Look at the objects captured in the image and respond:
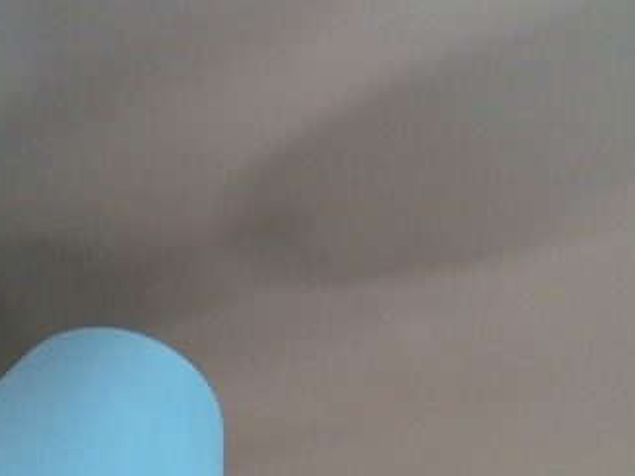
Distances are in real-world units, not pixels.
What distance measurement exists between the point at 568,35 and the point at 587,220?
0.07m

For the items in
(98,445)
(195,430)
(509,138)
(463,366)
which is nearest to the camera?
(98,445)

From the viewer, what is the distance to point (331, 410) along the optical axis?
1.020 feet

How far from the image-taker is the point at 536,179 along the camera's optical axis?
25.3 cm

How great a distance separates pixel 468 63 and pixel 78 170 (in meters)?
0.13

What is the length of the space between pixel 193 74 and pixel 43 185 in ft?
0.21

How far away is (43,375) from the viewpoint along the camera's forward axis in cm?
15.5

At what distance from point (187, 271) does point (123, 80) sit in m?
0.07

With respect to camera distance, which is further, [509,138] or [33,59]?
[509,138]

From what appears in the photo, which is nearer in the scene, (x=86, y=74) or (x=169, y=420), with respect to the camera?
(x=169, y=420)

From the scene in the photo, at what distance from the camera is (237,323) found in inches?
11.14

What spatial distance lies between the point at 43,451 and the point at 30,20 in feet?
0.45

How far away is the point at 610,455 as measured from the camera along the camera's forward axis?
1.094ft

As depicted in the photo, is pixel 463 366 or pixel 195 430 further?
pixel 463 366

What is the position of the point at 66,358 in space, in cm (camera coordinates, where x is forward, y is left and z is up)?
(16.3, 5.6, -2.7)

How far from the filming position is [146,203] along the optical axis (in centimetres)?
25.1

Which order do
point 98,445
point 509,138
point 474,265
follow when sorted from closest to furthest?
point 98,445 < point 509,138 < point 474,265

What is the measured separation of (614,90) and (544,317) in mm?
89

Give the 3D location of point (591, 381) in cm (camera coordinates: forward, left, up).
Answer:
(30.7, -11.0, -5.8)

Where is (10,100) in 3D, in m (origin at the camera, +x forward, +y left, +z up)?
(0.229, 0.094, 0.042)

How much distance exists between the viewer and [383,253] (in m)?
0.27

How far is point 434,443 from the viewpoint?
0.33m

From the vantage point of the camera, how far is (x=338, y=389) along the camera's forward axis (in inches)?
11.99
